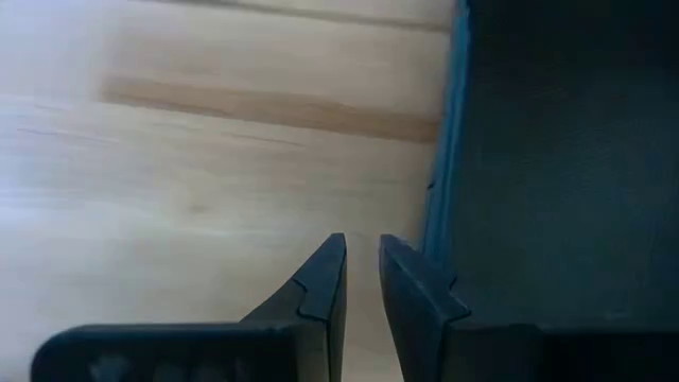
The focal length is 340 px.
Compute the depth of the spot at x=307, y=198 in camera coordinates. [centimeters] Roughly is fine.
13
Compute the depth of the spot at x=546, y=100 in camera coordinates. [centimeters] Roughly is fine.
13
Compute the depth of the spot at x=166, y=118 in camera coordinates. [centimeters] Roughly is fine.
13
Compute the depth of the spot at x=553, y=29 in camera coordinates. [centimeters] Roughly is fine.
13
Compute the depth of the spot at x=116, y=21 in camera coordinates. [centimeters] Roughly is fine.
14
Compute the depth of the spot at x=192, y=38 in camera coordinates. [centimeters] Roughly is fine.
14
